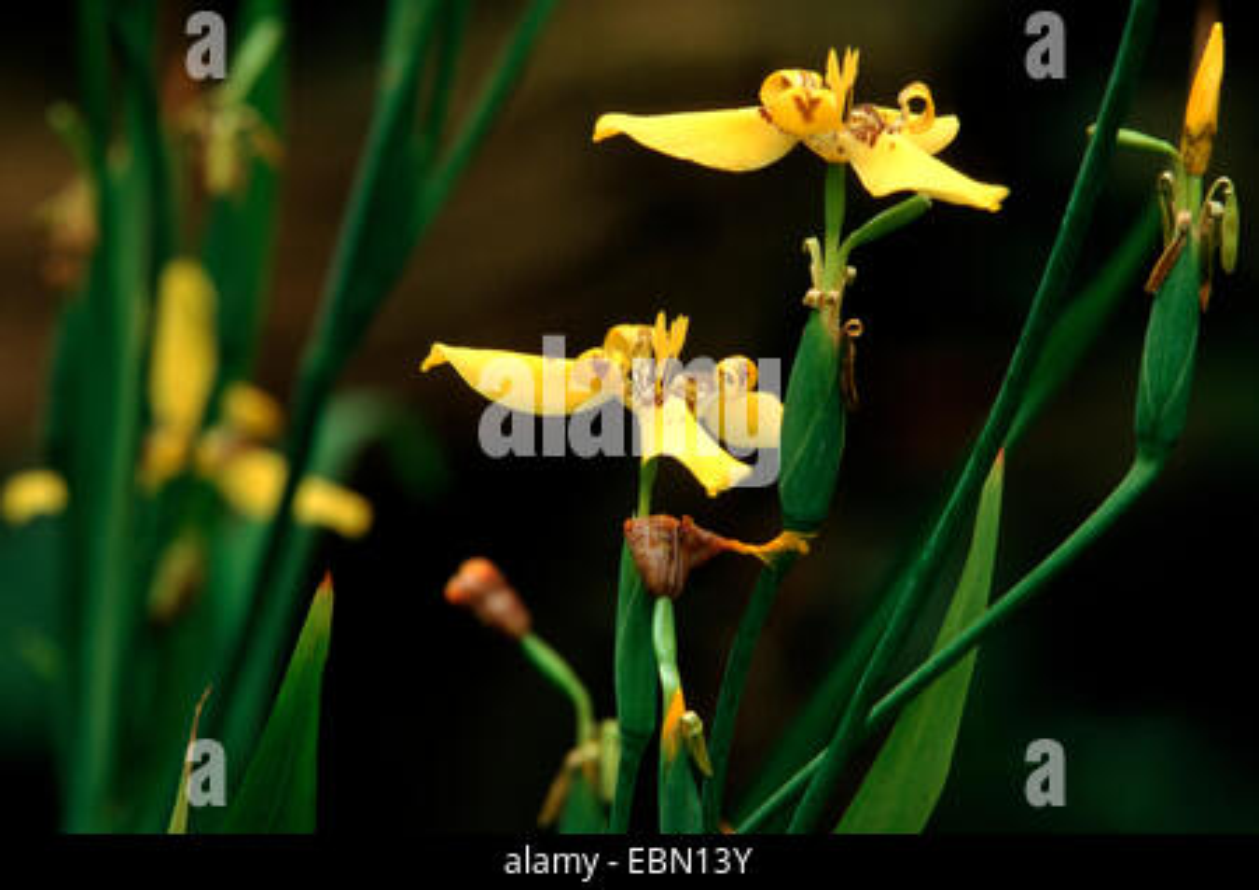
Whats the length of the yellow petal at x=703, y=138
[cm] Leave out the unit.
2.9
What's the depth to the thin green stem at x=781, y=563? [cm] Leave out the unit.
36.5
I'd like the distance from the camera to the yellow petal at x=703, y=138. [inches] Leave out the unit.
14.9
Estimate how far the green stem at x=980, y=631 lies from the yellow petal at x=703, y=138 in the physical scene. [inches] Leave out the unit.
3.2
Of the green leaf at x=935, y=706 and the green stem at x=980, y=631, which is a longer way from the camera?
green leaf
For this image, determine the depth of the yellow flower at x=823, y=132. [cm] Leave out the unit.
38.2
